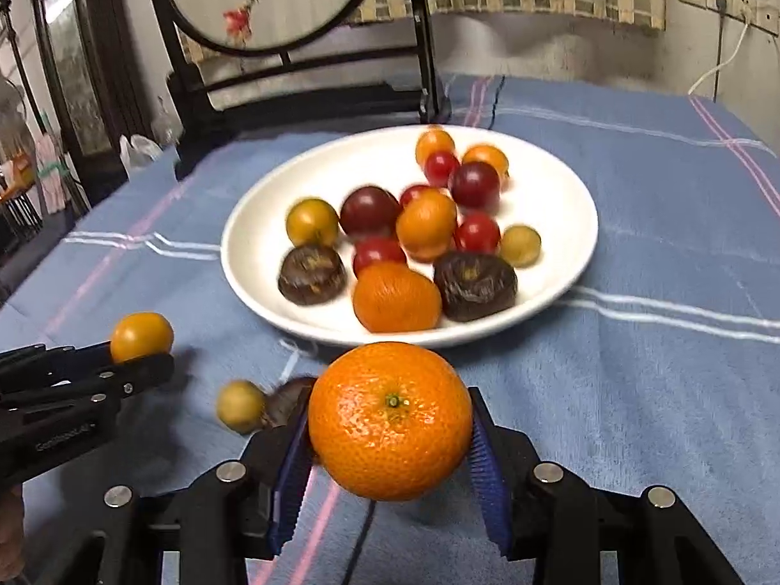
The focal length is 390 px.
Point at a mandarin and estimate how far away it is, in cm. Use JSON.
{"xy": [390, 409], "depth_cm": 9.1}
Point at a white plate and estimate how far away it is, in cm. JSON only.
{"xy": [543, 196], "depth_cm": 27.0}
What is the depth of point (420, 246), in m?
0.23
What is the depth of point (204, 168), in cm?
45.4
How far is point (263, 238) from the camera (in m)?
0.28
